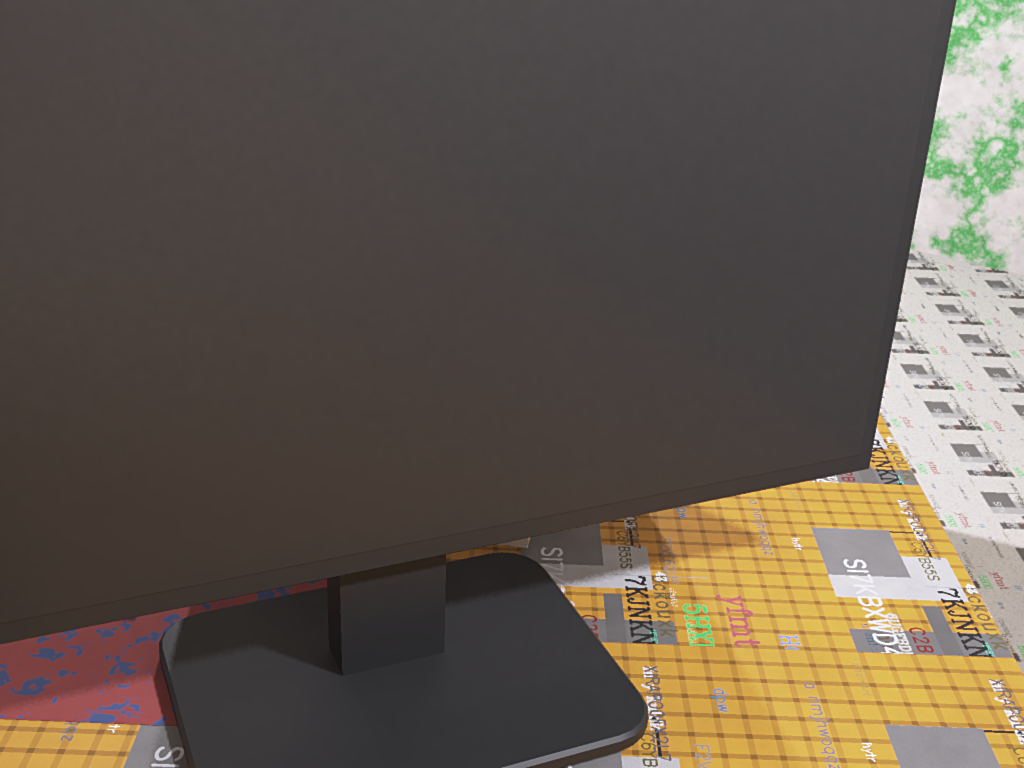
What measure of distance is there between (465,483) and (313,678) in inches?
5.15

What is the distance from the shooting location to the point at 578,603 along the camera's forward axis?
716 millimetres

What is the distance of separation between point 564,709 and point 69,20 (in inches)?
15.11

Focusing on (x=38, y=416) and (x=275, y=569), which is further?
(x=275, y=569)

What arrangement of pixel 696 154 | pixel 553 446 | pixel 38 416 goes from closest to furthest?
pixel 38 416 < pixel 696 154 < pixel 553 446

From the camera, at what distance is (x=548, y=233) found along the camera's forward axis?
563mm

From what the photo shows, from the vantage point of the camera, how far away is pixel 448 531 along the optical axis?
0.611 metres

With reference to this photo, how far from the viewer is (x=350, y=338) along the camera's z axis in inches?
21.48

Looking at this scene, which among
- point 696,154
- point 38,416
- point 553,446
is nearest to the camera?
point 38,416

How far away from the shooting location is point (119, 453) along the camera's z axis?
1.724 feet

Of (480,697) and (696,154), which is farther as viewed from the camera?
(480,697)

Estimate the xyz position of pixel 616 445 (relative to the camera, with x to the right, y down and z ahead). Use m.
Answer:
(0.052, 0.031, 0.630)

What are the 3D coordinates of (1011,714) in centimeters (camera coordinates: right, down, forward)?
(25.6, 17.0, 64.4)

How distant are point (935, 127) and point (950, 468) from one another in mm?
1459

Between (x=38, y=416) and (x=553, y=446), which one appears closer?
(x=38, y=416)

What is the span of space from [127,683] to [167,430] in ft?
0.589

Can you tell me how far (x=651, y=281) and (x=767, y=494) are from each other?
287 millimetres

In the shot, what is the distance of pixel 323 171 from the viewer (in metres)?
0.509

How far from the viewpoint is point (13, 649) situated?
660 mm

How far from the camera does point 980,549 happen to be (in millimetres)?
2349

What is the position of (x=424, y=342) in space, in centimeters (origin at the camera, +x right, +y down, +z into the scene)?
(-3.9, -1.9, 56.1)

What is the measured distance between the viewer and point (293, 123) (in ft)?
1.626

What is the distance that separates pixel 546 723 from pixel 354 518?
0.454 ft
